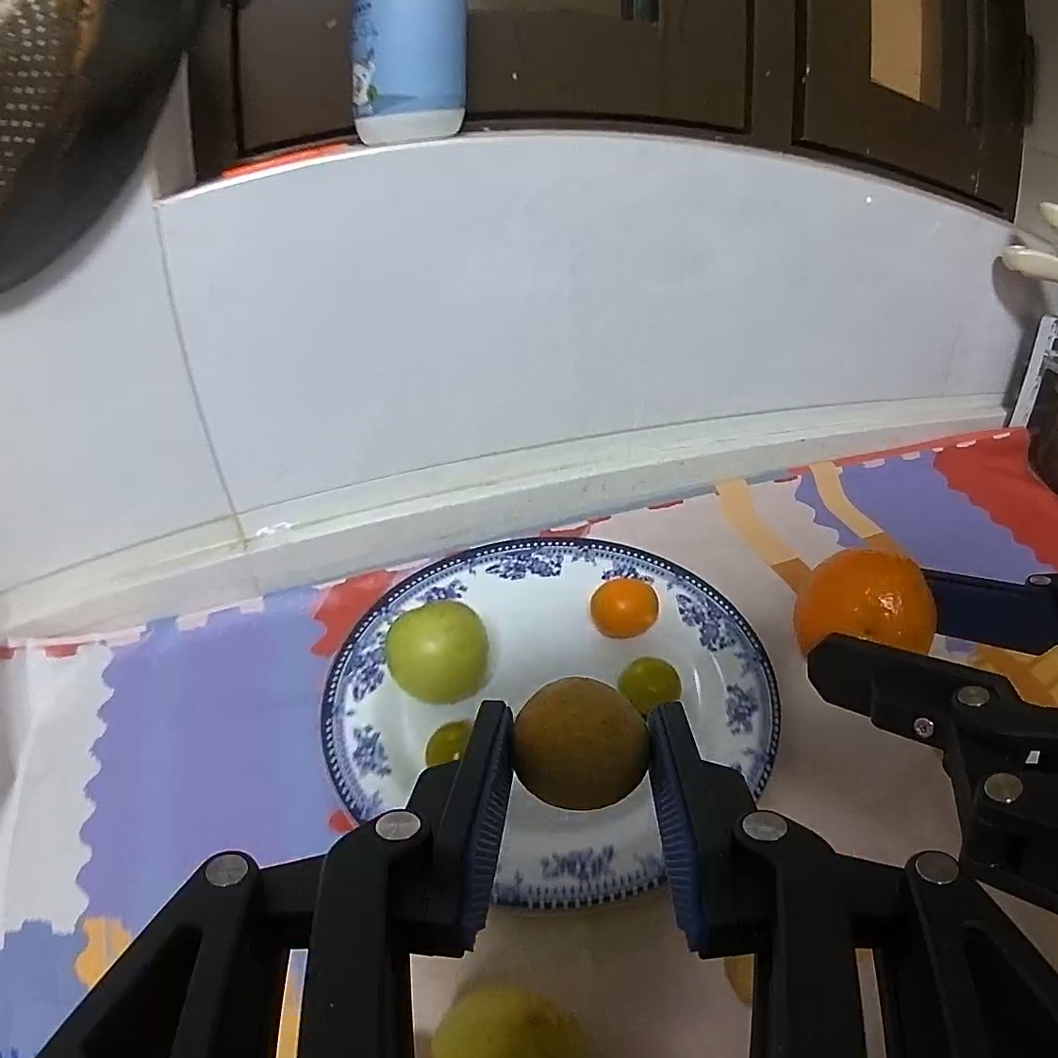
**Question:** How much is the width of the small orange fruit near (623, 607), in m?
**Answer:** That'd be about 0.04 metres.

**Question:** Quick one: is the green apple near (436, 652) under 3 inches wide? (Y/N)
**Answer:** Y

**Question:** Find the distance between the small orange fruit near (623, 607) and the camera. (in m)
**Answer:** About 0.29 metres from the camera.

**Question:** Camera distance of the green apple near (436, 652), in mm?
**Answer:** Depth: 249 millimetres.

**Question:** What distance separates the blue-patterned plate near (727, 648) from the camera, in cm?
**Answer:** The blue-patterned plate near (727, 648) sits about 29 centimetres away.

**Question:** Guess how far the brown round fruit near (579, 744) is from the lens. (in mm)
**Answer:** 106 millimetres from the camera.

